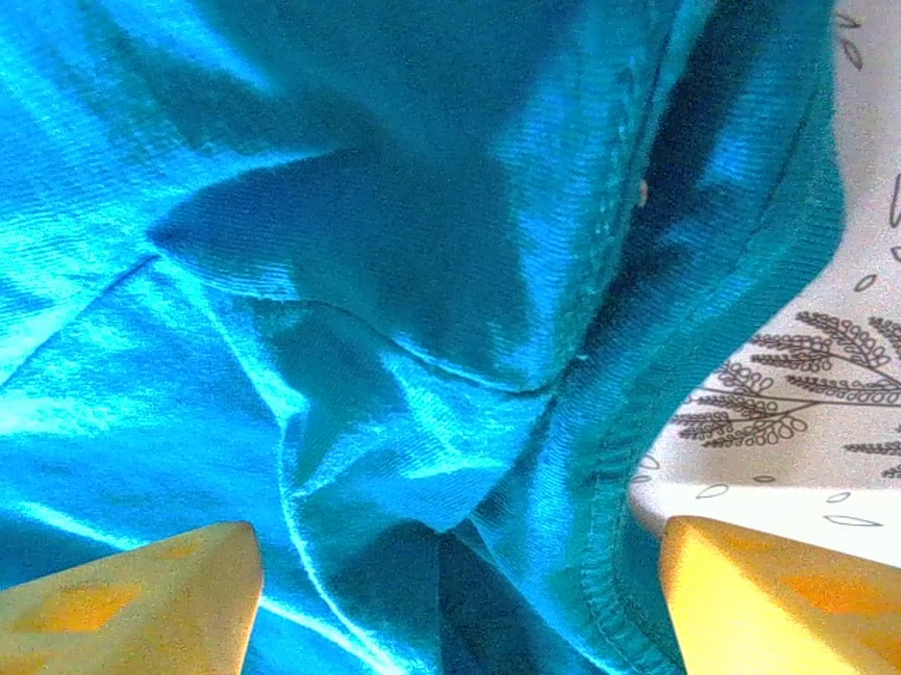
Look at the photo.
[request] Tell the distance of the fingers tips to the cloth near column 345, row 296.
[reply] I estimate 4.7 cm.
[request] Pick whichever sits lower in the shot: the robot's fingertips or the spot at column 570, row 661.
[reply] The spot at column 570, row 661 is lower in the shot.
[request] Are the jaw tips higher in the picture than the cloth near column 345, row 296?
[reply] No.
